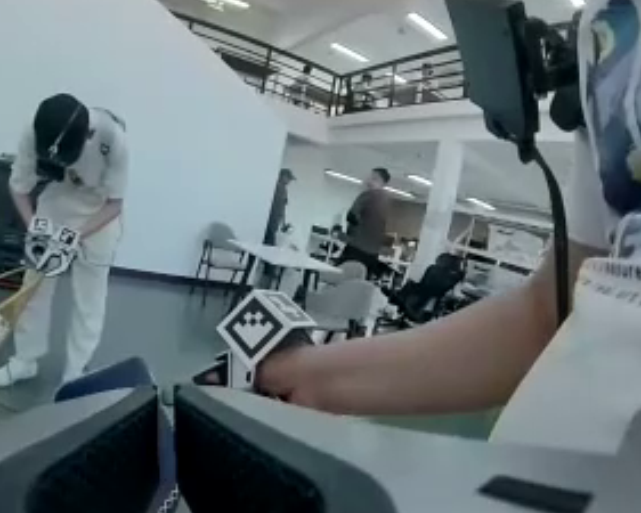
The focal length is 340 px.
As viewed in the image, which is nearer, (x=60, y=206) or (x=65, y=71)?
(x=60, y=206)

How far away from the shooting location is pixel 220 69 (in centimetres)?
340.5

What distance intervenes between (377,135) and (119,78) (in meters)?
3.869

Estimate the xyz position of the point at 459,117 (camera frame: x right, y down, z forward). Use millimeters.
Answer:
(1835, -1664, 4405)

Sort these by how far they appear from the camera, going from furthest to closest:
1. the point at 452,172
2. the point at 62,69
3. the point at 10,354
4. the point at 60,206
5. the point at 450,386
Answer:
the point at 452,172 > the point at 62,69 > the point at 10,354 > the point at 60,206 > the point at 450,386

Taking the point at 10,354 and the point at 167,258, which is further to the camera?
the point at 167,258

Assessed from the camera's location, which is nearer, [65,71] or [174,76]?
[65,71]

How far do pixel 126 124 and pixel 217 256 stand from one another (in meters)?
1.687

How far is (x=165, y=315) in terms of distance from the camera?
2.752m

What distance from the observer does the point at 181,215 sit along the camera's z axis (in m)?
3.534

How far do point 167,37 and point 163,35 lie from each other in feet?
0.181

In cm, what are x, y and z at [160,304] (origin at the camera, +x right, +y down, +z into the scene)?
(-142.9, 47.8, 295.4)

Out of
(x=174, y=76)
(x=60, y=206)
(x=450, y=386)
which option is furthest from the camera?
(x=174, y=76)

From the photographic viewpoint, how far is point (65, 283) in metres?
2.511

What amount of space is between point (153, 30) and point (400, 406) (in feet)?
12.687

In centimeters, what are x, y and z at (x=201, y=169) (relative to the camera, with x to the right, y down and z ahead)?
(-124.6, -95.6, 355.1)

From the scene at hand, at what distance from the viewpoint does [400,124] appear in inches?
199.83

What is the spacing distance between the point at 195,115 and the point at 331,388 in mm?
3640

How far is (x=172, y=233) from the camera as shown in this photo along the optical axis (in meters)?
3.523

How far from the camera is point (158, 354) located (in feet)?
6.873

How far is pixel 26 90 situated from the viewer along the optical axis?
7.117 feet

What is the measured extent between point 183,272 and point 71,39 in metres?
2.841

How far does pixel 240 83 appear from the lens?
3.611m
